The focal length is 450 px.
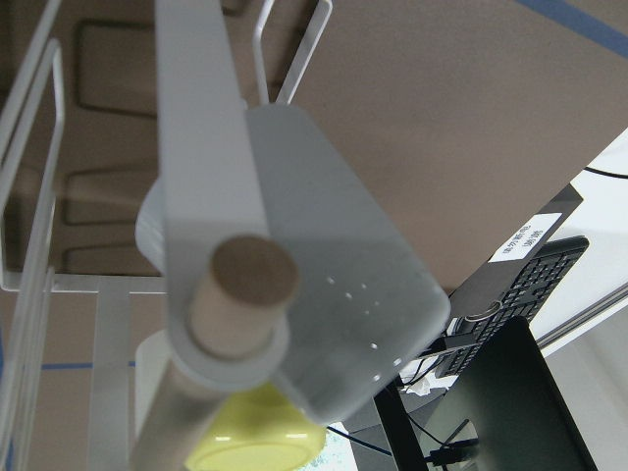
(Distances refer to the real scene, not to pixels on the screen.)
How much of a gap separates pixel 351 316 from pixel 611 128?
307mm

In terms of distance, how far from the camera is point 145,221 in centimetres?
13.7

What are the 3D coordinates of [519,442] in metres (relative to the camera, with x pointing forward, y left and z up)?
(0.486, -0.219, -0.224)

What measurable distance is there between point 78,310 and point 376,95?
26.6cm

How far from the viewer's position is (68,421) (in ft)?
1.594

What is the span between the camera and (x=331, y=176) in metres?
0.135

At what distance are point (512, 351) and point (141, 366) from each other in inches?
15.42

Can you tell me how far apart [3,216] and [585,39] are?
347mm

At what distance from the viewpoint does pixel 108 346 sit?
0.285 meters

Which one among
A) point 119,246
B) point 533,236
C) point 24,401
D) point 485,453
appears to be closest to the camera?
point 24,401

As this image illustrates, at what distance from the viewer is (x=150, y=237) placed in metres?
0.138

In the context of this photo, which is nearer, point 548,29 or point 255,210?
point 255,210

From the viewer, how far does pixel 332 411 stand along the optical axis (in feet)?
0.415

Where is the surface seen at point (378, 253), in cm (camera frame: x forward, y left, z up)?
(12.7, -1.8, -0.6)

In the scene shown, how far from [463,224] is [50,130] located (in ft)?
0.987

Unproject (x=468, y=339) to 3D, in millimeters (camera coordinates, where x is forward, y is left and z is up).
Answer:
(721, -244, -167)

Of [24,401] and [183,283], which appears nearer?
[183,283]

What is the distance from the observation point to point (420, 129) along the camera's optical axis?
28.3 centimetres

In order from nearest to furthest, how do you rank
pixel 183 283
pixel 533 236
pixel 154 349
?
pixel 183 283 < pixel 154 349 < pixel 533 236

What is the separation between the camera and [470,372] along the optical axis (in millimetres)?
575

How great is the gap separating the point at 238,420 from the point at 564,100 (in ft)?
0.913

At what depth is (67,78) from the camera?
0.205 meters

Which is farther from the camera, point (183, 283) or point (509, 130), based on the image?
point (509, 130)
